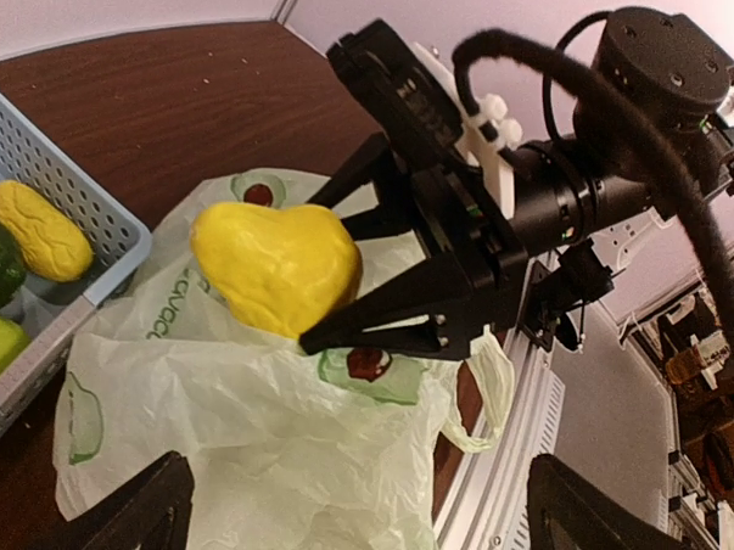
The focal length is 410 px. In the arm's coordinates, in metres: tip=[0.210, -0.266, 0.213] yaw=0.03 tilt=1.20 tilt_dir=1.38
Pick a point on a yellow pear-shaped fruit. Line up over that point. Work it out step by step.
Yellow pear-shaped fruit: pixel (275, 265)
Spot straight below the gripper: (208, 522)
Error right in the image ≈ -0.021 m (as if seen from straight overhead; perspective puts the point's pixel right of the landing spot)
Error up in the image ≈ 0.088 m
Image right, in the arm's axes = (cos(yaw), sin(yaw)) = (cos(0.03), sin(0.03)) = (1.000, 0.030)
Image up, in the arm's axes = (-sin(yaw), cos(yaw)) = (-0.030, 1.000)
Move = error right × image right + error up × image up = -0.021 × (1.000, 0.030) + 0.088 × (-0.030, 1.000) = (-0.024, 0.087) m
New position = tip + move = (0.210, -0.266) + (-0.024, 0.087) = (0.186, -0.179) m
Length of the move = √((-0.024)² + 0.087²) = 0.090 m
Lined up before moving (within 0.02 m)? 0.090 ≥ 0.02, so no
